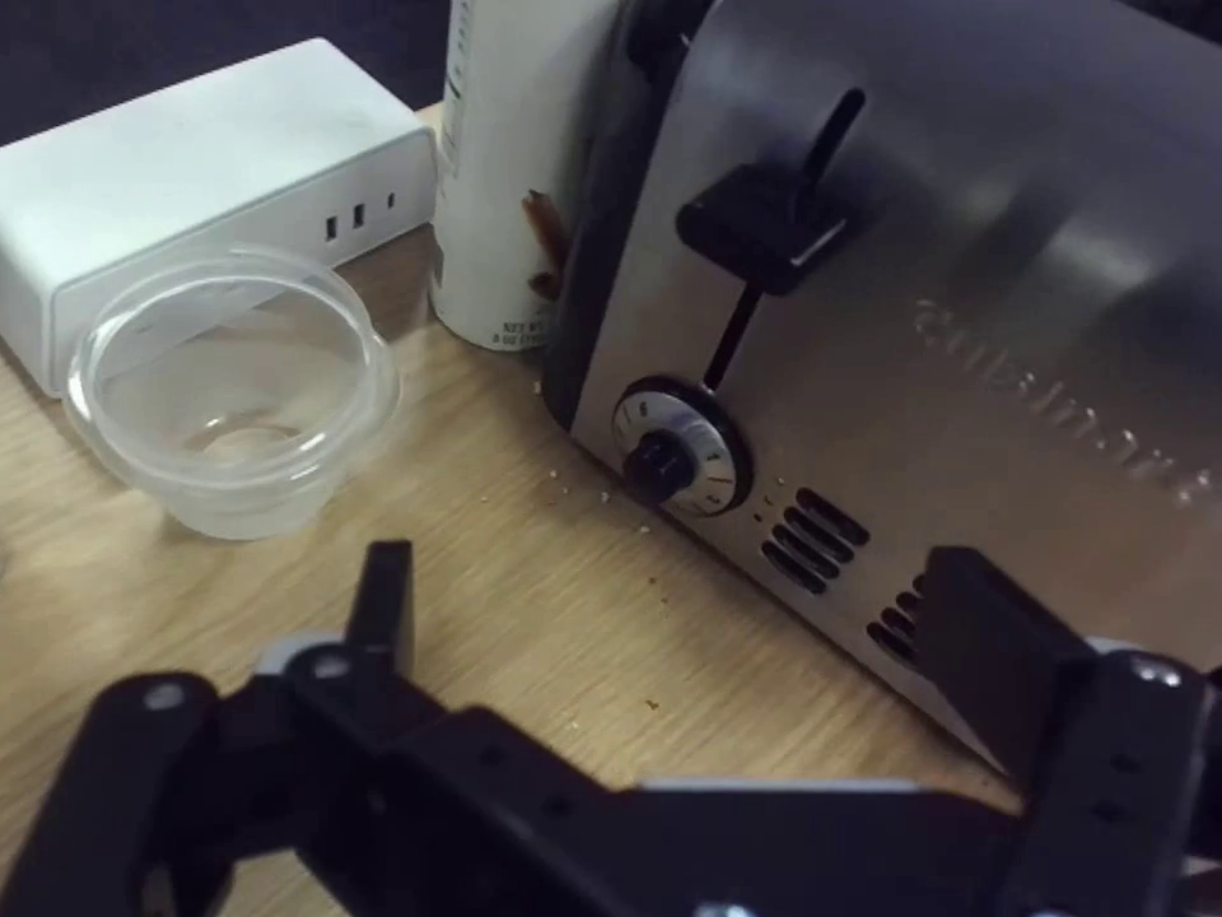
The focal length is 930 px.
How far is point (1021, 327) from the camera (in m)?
0.202
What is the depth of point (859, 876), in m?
0.084
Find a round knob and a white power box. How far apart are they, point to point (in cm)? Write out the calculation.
Round knob: pixel (660, 469), depth ≈ 28.5 cm
White power box: pixel (275, 157), depth ≈ 34.7 cm
Offset in the image plane ≈ 17.5 cm
Depth offset = 34.7 - 28.5 = 6.2 cm
Total distance = √(offset in the image plane² + depth offset²) = √(17.5² + 6.2²) = 18.6 cm
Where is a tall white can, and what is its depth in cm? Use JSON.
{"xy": [525, 42], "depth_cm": 27.0}
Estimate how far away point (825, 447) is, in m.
0.257
